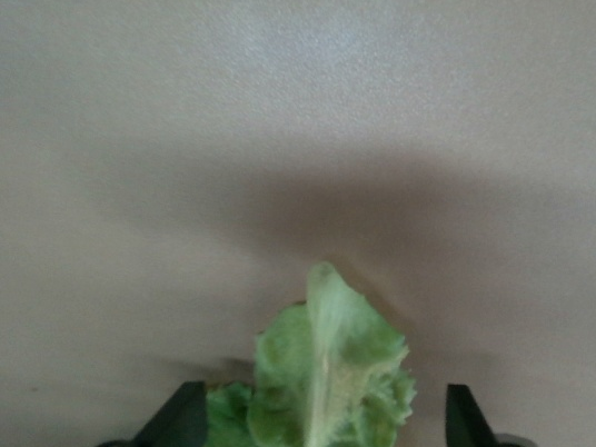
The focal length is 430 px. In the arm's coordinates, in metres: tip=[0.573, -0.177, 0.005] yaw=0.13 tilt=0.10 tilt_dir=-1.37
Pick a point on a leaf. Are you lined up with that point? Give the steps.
Leaf: at (329, 417)
Where the gripper would land: (330, 396)
Gap right in the picture ≈ 0.000 m
Gap up in the picture ≈ 0.001 m
Picture right, in the arm's axes = (cos(yaw), sin(yaw)) = (cos(0.13), sin(0.13)) = (0.992, 0.130)
Picture up, in the arm's axes = (-sin(yaw), cos(yaw)) = (-0.130, 0.992)
Move = gap right × picture right + gap up × picture up = 0.000 × (0.992, 0.130) + 0.001 × (-0.130, 0.992) = (0.000, 0.001) m
Goal = tip + move = (0.573, -0.177) + (0.000, 0.001) = (0.573, -0.176) m
Distance to move = √(0.000² + 0.001²) = 0.001 m
Lined up (within 0.02 m)? 0.001 < 0.02, so yes
